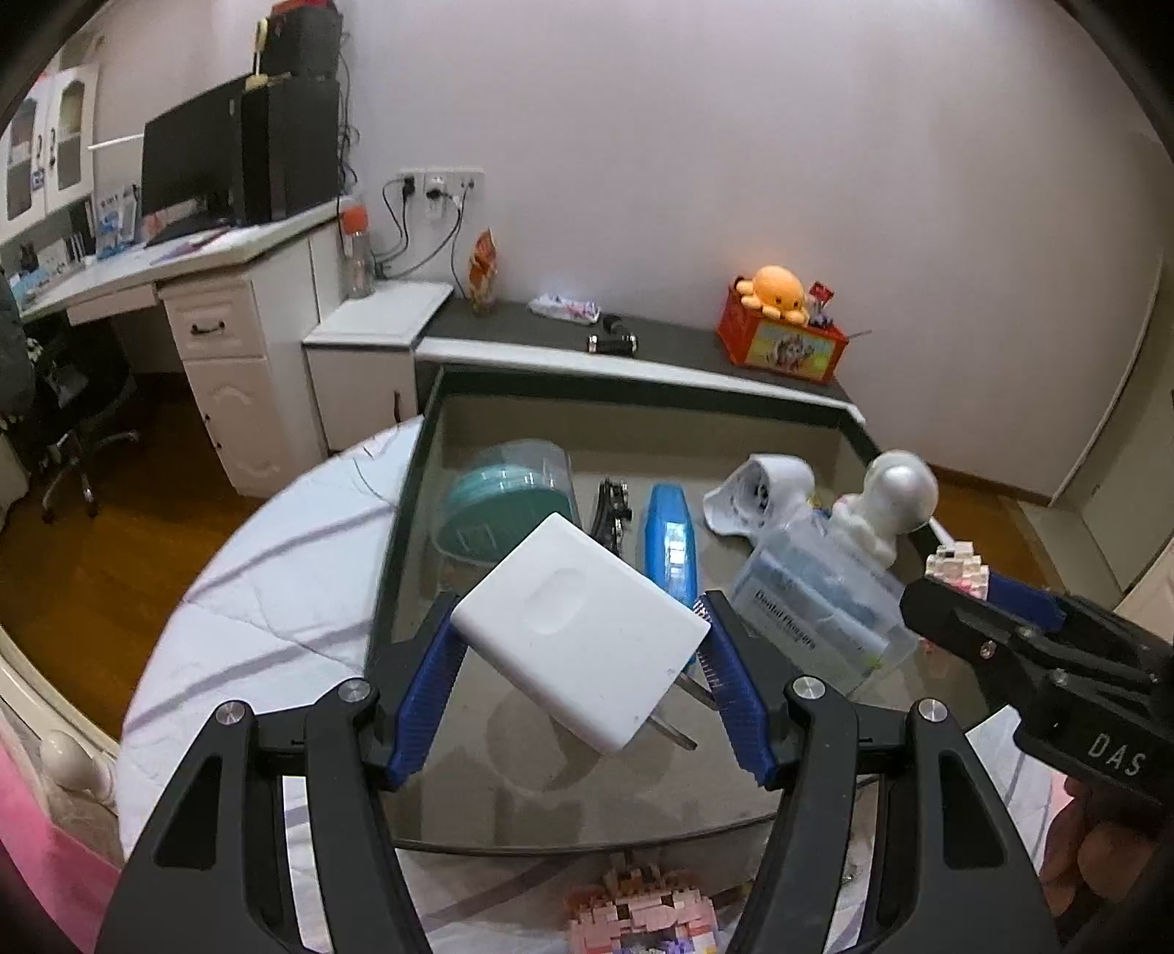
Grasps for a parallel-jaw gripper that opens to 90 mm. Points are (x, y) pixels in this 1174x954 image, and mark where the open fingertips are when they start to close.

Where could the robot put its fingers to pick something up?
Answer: [[581, 813], [588, 880]]

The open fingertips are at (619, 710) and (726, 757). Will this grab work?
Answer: Yes

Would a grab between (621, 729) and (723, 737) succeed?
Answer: Yes

